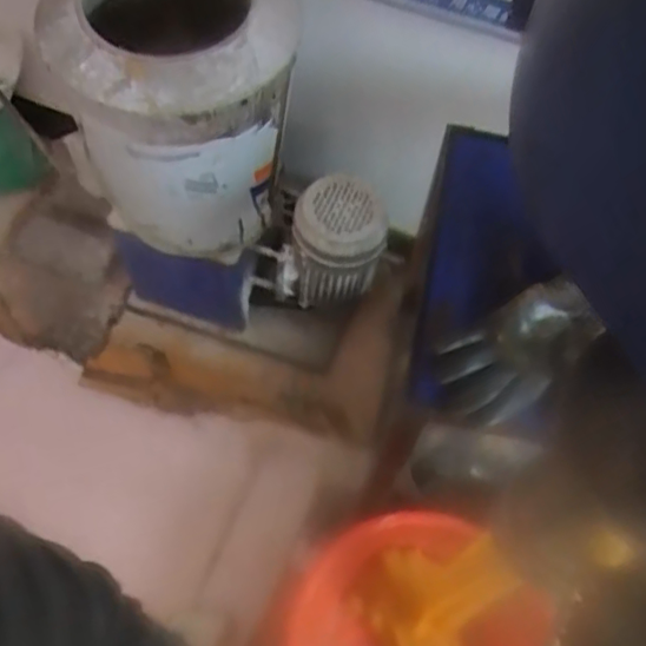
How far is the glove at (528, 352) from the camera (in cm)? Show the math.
Opposite edges: (437, 409), (596, 313)
Real span ~ 20.2 cm
Span in pixels = sqrt((596 - 437)**2 + (409 - 313)**2) = 186 px
Focal length ~ 680 px
Distance from the camera = focal length * real span / span in pixels = 680 * 20.2 / 186 = 73.8 cm
